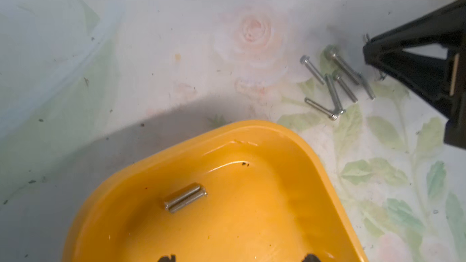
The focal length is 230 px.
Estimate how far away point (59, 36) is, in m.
0.207
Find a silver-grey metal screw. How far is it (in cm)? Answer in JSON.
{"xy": [306, 62], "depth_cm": 24.7}
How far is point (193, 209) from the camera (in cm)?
19.3
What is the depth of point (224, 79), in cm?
22.6
